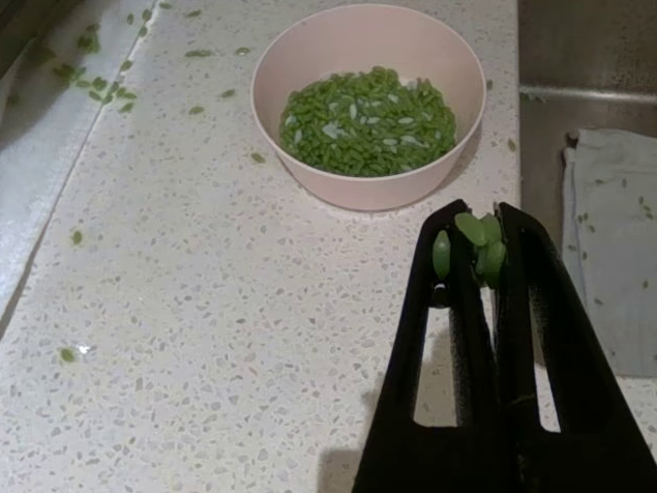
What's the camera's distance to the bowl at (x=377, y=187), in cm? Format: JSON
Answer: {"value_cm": 31.4}
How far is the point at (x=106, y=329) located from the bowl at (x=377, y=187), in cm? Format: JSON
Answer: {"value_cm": 14.2}
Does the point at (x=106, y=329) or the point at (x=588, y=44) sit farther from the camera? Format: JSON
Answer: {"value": "point at (x=588, y=44)"}
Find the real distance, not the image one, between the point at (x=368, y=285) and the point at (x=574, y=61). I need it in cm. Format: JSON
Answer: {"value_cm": 38.9}
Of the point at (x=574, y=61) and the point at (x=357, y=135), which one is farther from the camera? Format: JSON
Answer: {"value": "point at (x=574, y=61)"}
